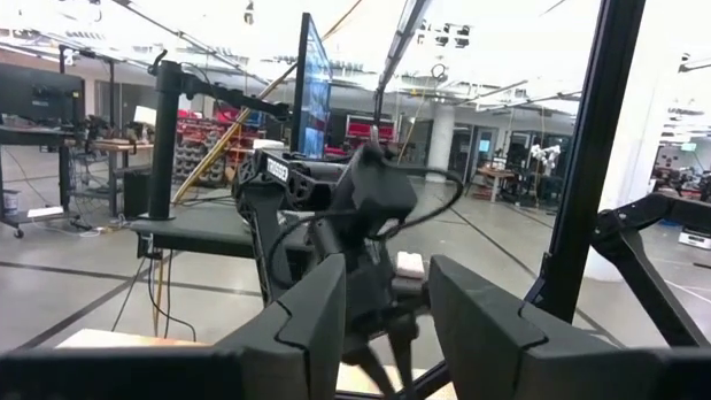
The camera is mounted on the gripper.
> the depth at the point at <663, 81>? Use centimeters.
317cm, roughly.
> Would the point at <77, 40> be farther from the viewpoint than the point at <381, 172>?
Yep.
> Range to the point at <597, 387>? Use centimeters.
Estimated at 4cm.
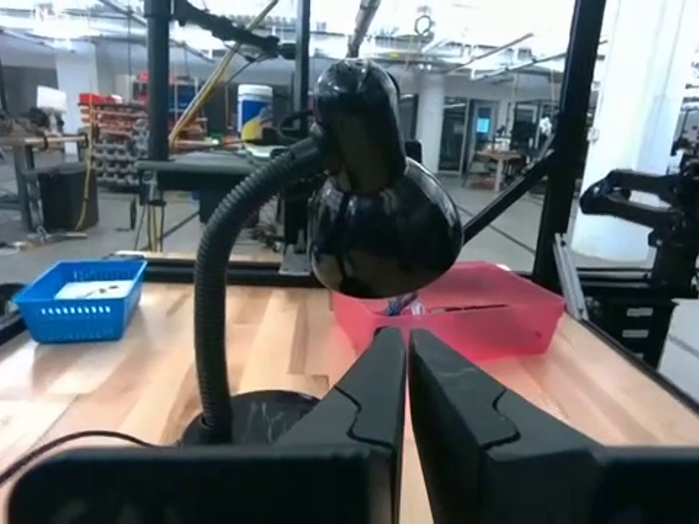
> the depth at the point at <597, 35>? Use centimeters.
65cm, roughly.
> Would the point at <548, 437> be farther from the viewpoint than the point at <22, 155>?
Nope.
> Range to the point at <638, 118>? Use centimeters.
Estimated at 360cm.
